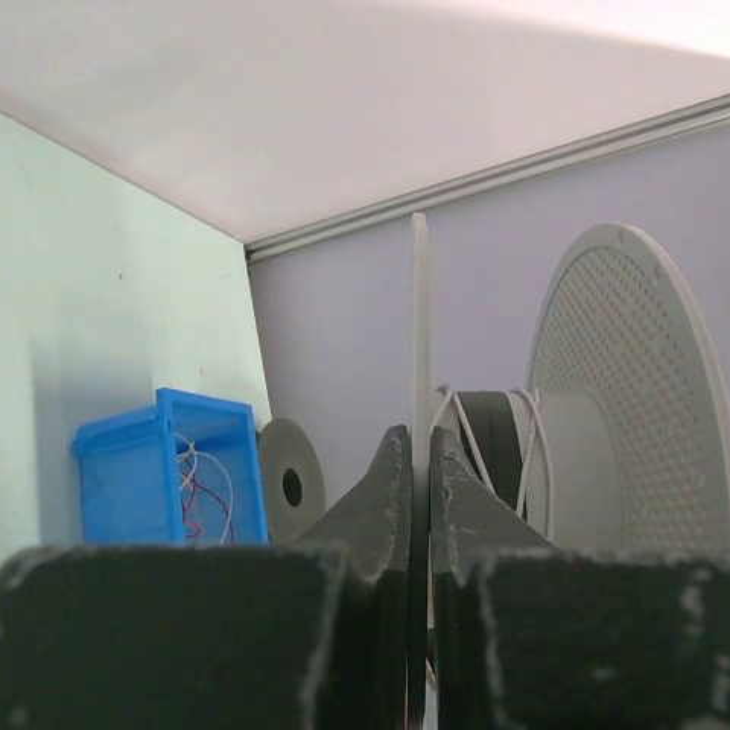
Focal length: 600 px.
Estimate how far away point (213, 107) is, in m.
0.65
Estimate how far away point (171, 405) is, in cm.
55.2
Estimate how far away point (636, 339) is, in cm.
18.3
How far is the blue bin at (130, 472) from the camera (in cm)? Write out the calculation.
Actual size ≈ 17.8 cm
Edge pixels: (78, 466), (259, 466)
Size in pixels = 259 - 78 = 181 px
Distance = focal length * actual size / size in pixels = 600 * 17.8 / 181 = 59.0 cm
